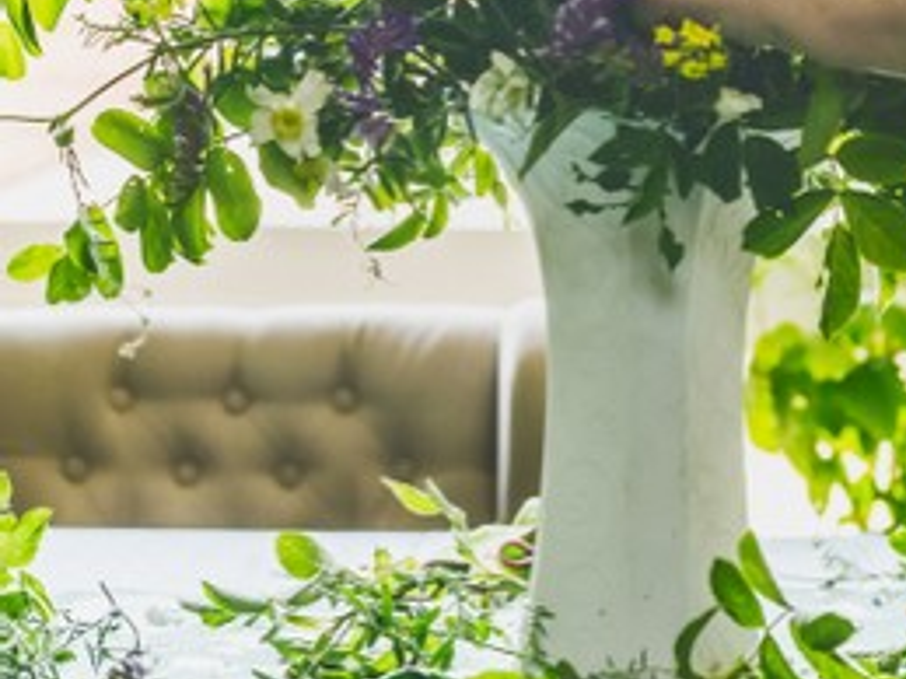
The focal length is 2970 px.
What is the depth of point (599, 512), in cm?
128.1
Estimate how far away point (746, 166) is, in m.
1.239
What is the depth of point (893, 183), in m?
1.265
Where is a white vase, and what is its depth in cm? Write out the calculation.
Position in the image: (634, 414)
Edges: (606, 120), (655, 673)
Size in pixels = √((655 − 606)² + (673 − 120)²) = 555 px
Actual size ≈ 24.0 cm
Depth = focal length × actual size / size in pixels = 2970 × 24.0 / 555 = 128.4 cm
